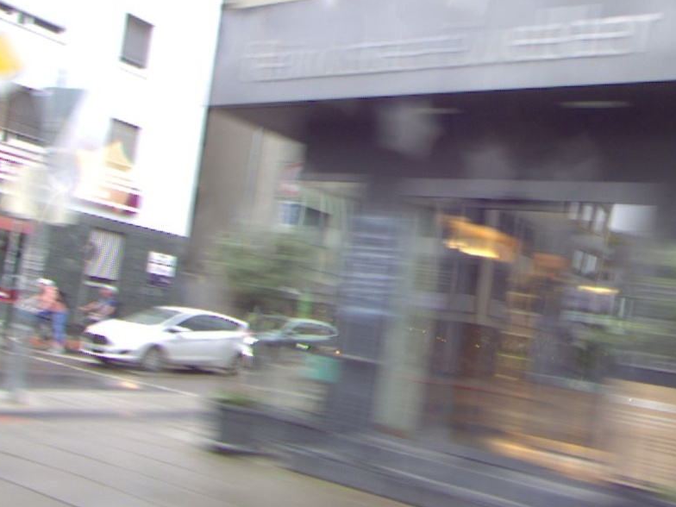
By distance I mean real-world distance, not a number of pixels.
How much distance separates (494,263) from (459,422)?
2.14 m

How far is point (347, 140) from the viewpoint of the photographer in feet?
30.1

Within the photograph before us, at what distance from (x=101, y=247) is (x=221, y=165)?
728cm

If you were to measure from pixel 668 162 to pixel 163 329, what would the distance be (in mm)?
14689

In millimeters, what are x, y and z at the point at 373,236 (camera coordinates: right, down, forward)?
(383, -160, 8744)

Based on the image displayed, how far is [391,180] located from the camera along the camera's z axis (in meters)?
8.72

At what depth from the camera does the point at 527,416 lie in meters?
8.90

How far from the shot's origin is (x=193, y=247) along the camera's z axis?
34870 mm

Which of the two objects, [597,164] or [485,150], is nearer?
[597,164]

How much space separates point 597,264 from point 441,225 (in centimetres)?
562

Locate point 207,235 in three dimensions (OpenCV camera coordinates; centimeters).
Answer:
(-491, -59, 3455)

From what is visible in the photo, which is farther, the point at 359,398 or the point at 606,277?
the point at 606,277

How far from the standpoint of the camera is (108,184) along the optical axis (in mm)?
28445

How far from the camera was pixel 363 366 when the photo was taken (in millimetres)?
8567

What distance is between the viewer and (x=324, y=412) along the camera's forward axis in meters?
8.78

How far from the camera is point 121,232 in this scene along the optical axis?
29.0 meters

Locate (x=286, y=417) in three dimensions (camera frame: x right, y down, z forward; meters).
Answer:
(-0.53, 1.68, 9.15)

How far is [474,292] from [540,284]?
168 cm

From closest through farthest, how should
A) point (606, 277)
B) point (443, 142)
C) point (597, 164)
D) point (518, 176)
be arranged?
point (597, 164) < point (518, 176) < point (443, 142) < point (606, 277)

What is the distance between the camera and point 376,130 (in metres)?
9.04

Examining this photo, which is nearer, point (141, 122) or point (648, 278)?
point (648, 278)

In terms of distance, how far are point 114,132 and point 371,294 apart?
21865 millimetres

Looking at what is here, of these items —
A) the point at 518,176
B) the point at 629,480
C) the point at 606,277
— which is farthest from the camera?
the point at 606,277
